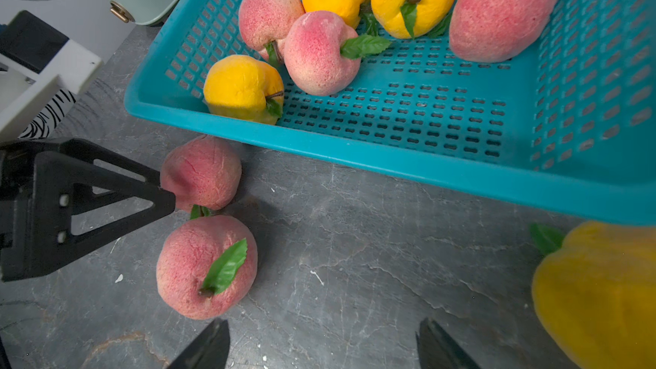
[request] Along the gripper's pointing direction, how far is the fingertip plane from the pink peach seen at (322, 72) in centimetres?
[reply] The pink peach seen at (322, 72): 17.5 centimeters.
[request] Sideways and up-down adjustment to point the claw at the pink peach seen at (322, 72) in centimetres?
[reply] 0.4 centimeters left and 5.2 centimeters up should do it.
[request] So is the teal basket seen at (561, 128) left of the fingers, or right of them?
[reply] Should be right.
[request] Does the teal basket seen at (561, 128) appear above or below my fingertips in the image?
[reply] In the image, the teal basket seen at (561, 128) is above the fingertips.
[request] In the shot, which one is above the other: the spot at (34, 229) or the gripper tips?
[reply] In the shot, the spot at (34, 229) is above the gripper tips.
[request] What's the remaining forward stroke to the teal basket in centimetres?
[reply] The teal basket is 8.8 centimeters ahead.
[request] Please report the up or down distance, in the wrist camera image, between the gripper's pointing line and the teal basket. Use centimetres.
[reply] Should be 3.4 centimeters up.
